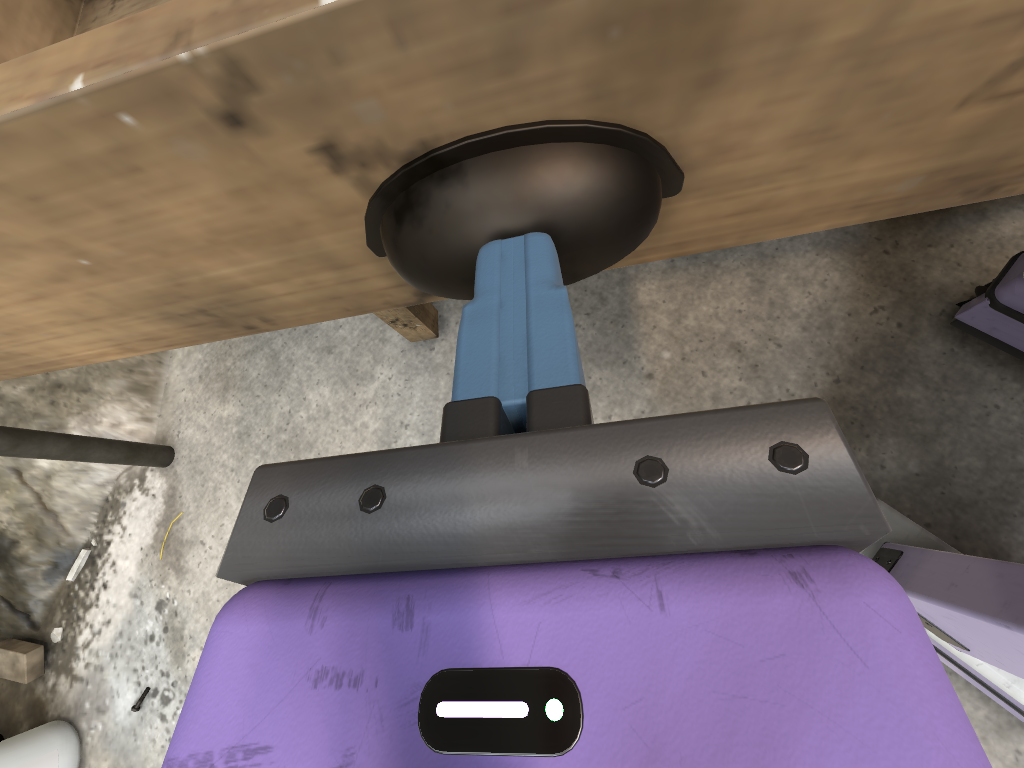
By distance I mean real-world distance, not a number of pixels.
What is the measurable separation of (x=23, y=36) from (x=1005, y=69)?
0.471 meters

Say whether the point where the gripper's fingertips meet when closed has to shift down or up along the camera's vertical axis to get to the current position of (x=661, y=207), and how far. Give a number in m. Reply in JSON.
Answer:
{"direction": "up", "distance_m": 0.031}

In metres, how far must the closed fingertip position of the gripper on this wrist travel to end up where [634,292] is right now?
0.847

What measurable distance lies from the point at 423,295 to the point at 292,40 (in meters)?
0.108

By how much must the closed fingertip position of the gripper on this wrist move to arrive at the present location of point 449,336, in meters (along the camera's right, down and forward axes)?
(-0.147, -0.080, 0.864)

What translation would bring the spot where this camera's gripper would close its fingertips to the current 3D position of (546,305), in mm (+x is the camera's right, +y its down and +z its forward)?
(3, 11, -34)

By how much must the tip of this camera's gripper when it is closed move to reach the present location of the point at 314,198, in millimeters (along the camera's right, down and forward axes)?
(-63, -27, 0)

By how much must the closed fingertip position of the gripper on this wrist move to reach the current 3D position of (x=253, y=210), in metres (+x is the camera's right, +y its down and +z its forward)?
(-0.082, -0.024, 0.003)

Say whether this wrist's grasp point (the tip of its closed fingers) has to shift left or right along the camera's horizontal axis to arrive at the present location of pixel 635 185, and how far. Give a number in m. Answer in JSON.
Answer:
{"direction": "right", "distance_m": 0.029}

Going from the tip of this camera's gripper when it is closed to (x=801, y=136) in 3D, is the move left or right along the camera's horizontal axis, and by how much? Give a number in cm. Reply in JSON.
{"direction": "right", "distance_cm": 7.5}

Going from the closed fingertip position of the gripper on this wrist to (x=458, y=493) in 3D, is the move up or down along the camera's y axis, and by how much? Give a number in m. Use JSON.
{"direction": "down", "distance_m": 0.045}

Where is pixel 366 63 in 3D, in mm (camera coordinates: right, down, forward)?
(-31, -67, 92)

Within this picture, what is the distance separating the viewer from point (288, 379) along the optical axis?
3.484ft

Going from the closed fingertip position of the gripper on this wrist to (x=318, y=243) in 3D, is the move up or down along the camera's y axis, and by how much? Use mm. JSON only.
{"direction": "up", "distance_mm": 20}

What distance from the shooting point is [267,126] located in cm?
10.4

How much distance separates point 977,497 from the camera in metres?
0.704

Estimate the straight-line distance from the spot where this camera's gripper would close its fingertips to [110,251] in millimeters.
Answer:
139

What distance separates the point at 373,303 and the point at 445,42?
120 mm

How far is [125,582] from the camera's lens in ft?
3.354

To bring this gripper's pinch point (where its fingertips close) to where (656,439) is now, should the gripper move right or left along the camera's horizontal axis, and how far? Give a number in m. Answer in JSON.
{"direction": "right", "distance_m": 0.016}
